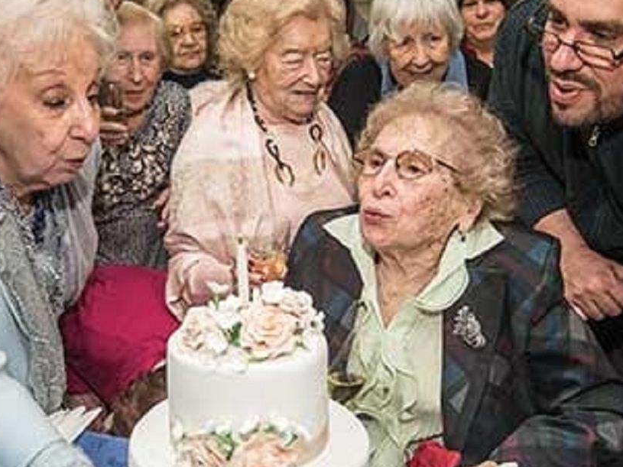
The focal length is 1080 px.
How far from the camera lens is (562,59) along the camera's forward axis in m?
1.78

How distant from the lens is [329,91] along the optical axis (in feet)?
8.78

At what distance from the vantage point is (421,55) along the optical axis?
3052 mm

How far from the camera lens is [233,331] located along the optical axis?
1.22 meters

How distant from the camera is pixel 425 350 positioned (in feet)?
5.94

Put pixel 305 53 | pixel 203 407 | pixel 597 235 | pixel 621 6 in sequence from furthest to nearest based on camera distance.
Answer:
pixel 305 53
pixel 597 235
pixel 621 6
pixel 203 407

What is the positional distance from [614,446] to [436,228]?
455 millimetres

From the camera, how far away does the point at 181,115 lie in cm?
266

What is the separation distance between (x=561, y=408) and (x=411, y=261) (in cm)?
35

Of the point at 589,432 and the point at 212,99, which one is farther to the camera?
the point at 212,99

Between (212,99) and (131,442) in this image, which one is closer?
(131,442)

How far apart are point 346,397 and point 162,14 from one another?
7.89 feet

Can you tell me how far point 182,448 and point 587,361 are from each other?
0.83 meters

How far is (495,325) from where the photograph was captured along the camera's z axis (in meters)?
1.80

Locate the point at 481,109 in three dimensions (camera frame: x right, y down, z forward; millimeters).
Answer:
(308, -224, 1970)

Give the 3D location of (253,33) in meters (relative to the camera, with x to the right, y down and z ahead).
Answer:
(-0.13, -0.45, 2.44)

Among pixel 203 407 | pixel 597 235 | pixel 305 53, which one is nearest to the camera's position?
pixel 203 407

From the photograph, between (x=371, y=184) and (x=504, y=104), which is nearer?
(x=371, y=184)

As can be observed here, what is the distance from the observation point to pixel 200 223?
237cm

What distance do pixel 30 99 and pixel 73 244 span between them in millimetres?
356

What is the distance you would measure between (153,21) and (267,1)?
0.46 m

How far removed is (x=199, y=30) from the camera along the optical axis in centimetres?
382

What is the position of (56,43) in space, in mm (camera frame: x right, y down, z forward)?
(-394, -295, 1656)
